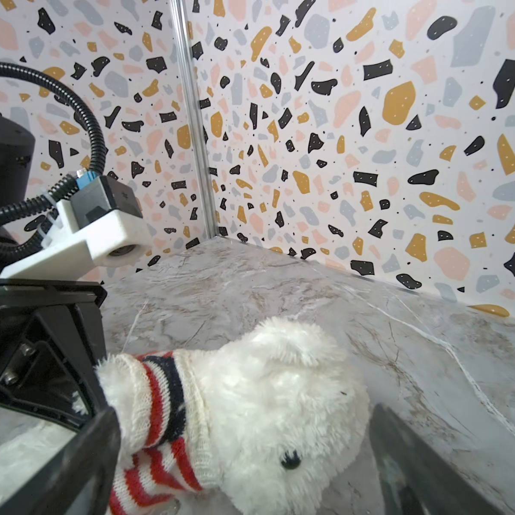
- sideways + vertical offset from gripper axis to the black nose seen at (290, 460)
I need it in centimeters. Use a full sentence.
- The alignment correction needed for the black nose seen at (290, 460) in the end effector's frame is 2.8 centimeters to the right and 9.2 centimeters down.
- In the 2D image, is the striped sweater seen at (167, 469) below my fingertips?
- Yes.
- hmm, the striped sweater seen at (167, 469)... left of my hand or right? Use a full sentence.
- With the gripper as reference, the striped sweater seen at (167, 469) sits to the left.
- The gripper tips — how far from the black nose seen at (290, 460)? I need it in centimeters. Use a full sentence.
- The black nose seen at (290, 460) is located 10.5 centimeters from the end effector's fingertips.
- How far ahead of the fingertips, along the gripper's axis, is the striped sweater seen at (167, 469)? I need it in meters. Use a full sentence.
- Only counting the approach direction, the striped sweater seen at (167, 469) is forward of the fingertip plane by 0.042 meters.
